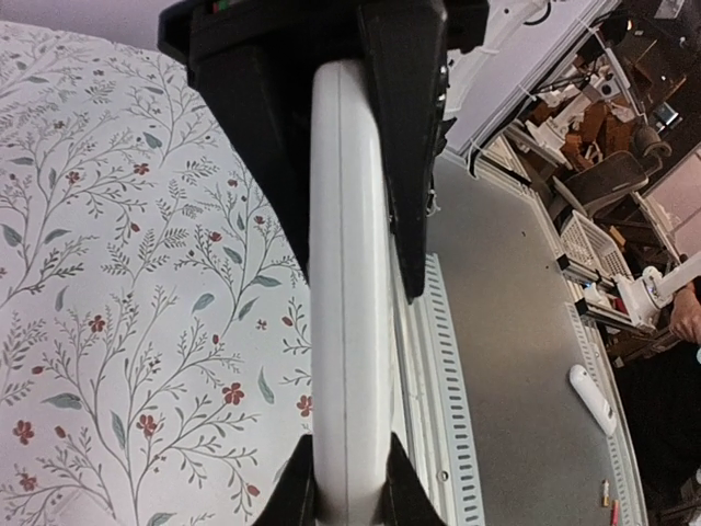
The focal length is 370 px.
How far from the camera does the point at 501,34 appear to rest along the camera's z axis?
0.316 metres

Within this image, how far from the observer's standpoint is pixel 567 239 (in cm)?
107.7

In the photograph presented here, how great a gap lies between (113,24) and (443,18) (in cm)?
65.2

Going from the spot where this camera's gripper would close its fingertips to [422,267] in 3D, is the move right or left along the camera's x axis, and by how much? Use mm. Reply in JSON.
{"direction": "right", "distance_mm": 20}

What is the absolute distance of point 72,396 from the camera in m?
0.207

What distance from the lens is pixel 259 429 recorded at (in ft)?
0.873

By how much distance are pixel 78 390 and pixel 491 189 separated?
29.93 inches

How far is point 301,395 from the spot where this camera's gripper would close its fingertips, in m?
0.221

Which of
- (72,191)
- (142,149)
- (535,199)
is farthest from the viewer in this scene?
(535,199)

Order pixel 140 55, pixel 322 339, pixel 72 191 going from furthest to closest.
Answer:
pixel 140 55 > pixel 72 191 > pixel 322 339

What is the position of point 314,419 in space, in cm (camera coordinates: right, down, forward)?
(-0.7, 3.4, 7.2)

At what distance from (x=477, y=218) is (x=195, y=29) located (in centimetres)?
60.1

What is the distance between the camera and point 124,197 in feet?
1.049

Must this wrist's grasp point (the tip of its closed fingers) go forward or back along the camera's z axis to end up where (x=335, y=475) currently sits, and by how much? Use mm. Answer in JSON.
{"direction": "back", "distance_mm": 26}

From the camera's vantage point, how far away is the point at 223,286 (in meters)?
0.324

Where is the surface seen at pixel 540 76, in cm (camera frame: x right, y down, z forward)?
(36.3, -33.9, 58.2)

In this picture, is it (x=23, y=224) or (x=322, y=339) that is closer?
(x=322, y=339)

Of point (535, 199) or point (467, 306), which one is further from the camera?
point (535, 199)

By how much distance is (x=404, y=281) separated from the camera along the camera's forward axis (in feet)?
0.341

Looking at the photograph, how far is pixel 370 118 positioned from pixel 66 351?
27.7 centimetres

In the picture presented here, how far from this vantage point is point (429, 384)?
0.369 meters

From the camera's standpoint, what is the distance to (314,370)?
7.4 cm

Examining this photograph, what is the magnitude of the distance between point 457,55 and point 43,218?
0.443 meters

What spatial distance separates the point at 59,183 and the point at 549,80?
78.2cm

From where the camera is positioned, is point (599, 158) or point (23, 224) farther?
point (599, 158)

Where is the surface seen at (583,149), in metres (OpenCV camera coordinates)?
(2.669, -1.214, 3.533)

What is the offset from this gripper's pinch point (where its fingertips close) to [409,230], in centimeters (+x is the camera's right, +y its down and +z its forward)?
(1.6, -5.9, 0.3)
